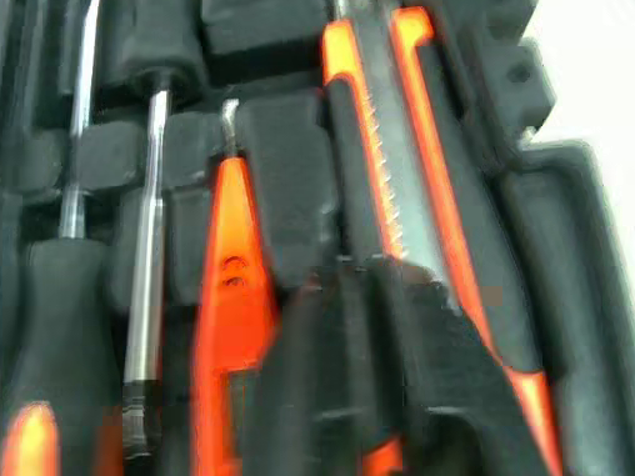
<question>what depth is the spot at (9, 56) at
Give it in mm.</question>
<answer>137 mm</answer>
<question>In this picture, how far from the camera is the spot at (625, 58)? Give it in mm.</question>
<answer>132 mm</answer>
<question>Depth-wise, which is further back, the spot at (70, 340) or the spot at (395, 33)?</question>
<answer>the spot at (395, 33)</answer>
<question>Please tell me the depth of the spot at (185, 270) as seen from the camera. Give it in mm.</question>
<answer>111 mm</answer>
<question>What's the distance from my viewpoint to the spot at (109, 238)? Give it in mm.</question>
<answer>119 mm</answer>
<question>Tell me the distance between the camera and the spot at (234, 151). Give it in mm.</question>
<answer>120 mm</answer>
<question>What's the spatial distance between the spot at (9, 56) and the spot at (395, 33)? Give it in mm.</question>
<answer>105 mm</answer>
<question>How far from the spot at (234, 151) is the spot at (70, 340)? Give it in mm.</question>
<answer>56 mm</answer>
